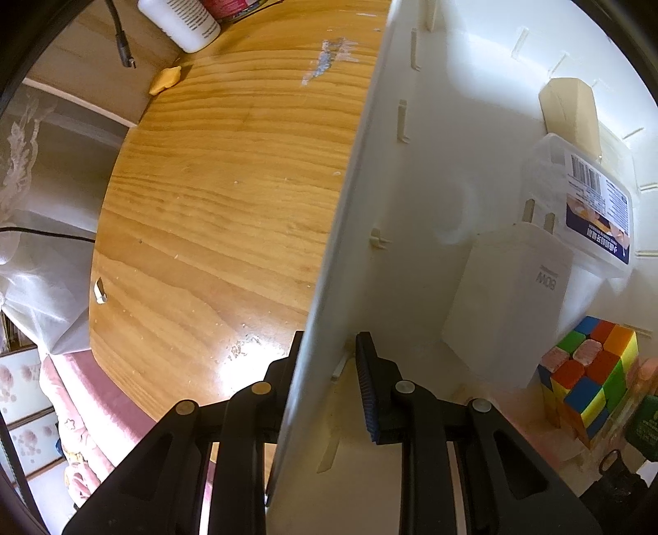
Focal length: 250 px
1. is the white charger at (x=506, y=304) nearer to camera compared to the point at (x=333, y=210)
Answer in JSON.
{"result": true}
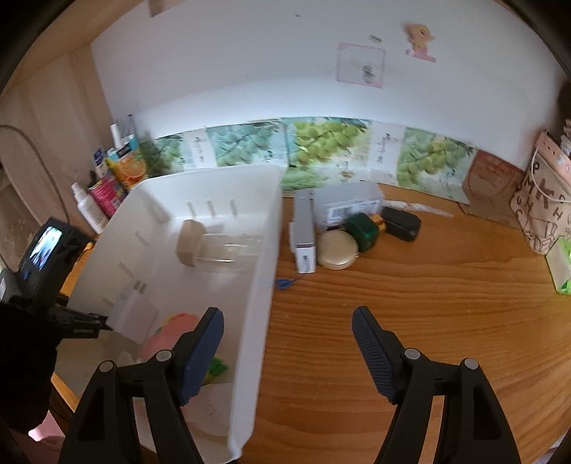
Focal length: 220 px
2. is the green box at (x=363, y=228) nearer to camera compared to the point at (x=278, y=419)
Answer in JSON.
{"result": false}
